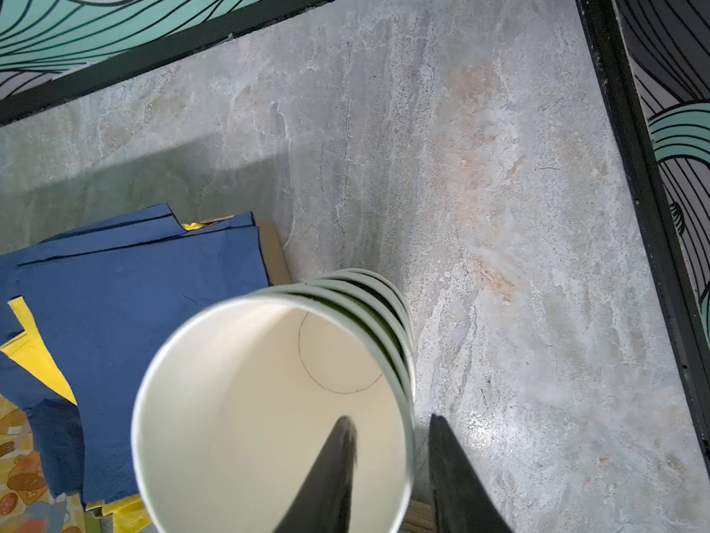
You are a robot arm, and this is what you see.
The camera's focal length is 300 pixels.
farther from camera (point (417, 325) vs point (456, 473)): point (417, 325)
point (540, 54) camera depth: 0.275 metres
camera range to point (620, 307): 0.272 metres
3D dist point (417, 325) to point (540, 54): 0.281 metres
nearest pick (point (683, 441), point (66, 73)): point (683, 441)
